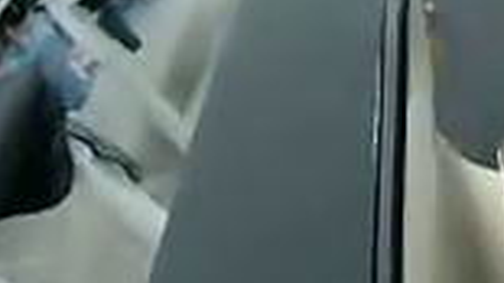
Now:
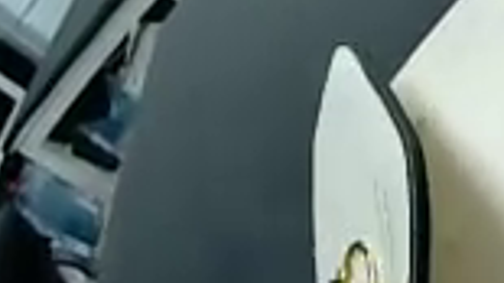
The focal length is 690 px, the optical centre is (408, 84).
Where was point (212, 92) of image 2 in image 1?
[348, 41]
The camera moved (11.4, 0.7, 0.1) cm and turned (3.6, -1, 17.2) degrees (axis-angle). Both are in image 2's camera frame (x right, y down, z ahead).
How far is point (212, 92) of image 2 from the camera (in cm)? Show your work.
In image 1: (348, 41)
Lens distortion: too large to triangulate
Depth ~ 52.2 cm
